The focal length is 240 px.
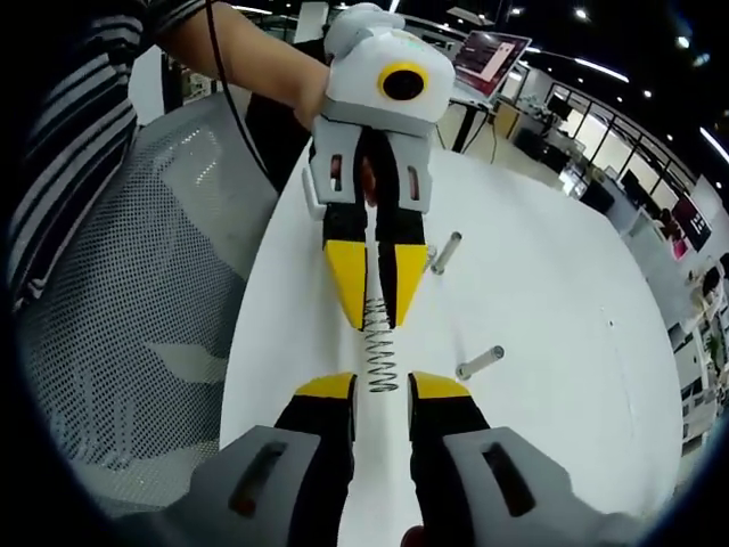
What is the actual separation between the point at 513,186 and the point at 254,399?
645 millimetres

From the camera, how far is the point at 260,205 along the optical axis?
0.912ft

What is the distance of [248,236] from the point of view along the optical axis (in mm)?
258

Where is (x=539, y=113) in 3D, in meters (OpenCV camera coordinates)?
(3.411, -3.250, 3.337)

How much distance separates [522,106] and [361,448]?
233.55 inches

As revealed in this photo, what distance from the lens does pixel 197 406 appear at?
0.489 ft

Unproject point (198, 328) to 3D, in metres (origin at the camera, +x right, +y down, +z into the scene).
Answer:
(-0.165, 0.055, 0.177)

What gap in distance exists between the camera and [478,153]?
2952 millimetres

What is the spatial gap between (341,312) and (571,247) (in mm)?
506

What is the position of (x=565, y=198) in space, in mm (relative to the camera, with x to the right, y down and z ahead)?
(641, -239, 600)

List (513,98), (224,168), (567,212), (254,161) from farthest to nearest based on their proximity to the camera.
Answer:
1. (513,98)
2. (567,212)
3. (254,161)
4. (224,168)

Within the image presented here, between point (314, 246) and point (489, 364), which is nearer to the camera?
point (489, 364)

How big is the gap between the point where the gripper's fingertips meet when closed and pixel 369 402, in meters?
0.07

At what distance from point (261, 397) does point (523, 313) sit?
299 mm

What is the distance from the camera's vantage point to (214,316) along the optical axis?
19.8 cm

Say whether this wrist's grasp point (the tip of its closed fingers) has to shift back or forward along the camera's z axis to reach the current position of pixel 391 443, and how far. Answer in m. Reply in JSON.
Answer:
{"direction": "forward", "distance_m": 0.028}

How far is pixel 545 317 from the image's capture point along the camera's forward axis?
26.3 cm

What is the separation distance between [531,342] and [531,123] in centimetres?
537.3

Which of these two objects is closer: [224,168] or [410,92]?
[410,92]

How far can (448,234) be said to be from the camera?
325mm

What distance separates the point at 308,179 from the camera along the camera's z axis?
0.13m

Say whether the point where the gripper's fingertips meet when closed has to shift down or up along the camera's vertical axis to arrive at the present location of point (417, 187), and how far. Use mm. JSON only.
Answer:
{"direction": "up", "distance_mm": 113}

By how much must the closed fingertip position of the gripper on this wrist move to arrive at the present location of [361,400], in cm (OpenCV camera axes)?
(-1.5, 4.3, 4.8)

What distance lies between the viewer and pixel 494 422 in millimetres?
173

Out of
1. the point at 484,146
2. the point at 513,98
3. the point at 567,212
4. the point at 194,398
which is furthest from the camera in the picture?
the point at 513,98

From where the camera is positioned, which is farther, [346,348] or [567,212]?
[567,212]

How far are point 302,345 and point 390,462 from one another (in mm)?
123
